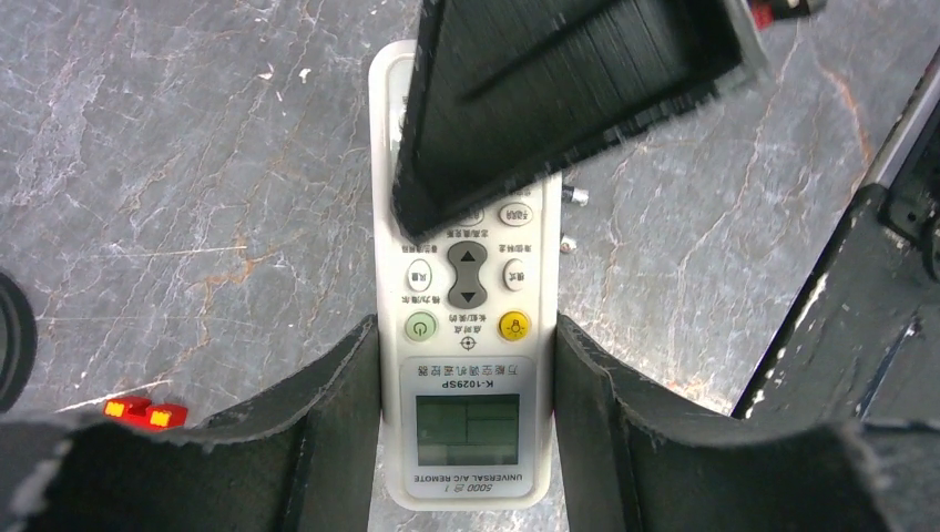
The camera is 29.6 cm above the table.
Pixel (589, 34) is 21.9 cm above the table.
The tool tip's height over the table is 14.6 cm.
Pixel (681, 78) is 22.1 cm above the table.
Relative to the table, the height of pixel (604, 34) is 22.0 cm.
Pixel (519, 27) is 21.7 cm above the table.
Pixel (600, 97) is 21.4 cm above the table.
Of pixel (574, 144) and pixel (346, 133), pixel (574, 144) is higher.
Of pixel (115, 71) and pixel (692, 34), pixel (115, 71) is lower.
